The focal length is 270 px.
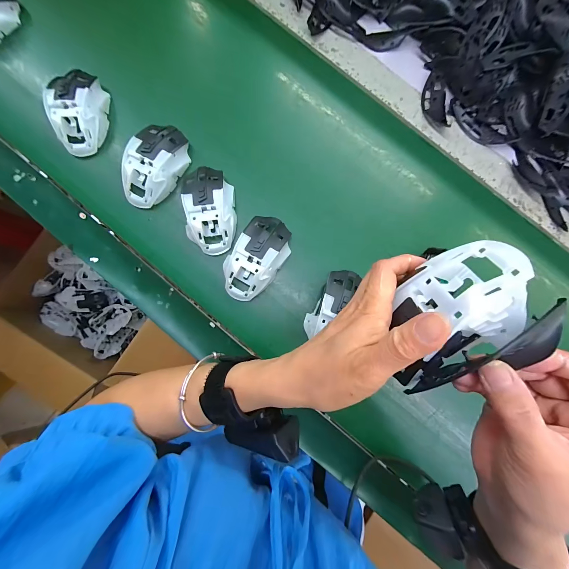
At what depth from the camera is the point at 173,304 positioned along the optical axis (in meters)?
0.351

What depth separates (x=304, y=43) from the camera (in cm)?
41.2

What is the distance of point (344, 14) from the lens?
40.2 cm

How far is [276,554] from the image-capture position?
0.605 ft

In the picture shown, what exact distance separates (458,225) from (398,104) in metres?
0.211

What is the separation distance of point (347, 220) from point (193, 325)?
308 mm

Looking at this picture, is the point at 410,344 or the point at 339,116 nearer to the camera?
the point at 410,344

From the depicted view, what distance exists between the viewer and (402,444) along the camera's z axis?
0.349m

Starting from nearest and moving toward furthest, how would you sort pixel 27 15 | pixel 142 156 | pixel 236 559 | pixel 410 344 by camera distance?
pixel 410 344
pixel 236 559
pixel 142 156
pixel 27 15

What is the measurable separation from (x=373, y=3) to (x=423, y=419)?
0.616 meters

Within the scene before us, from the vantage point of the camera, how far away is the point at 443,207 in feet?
1.399

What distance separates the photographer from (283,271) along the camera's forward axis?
36.6cm

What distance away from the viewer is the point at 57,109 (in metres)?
0.341

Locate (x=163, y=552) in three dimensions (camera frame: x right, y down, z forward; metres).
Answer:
(-0.069, 0.152, 0.151)

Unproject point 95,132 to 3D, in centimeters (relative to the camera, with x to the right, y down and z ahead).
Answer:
(-25.5, -20.5, 35.9)

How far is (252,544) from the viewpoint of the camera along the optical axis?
183mm

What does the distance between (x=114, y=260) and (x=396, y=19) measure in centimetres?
55.9

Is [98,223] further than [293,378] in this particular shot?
Yes

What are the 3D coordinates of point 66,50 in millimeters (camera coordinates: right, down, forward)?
(-347, -372, 422)

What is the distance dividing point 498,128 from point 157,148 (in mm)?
495

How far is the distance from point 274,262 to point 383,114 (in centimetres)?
29.1

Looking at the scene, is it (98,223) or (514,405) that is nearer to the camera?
(514,405)

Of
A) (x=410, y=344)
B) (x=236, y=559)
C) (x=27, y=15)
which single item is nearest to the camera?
(x=410, y=344)
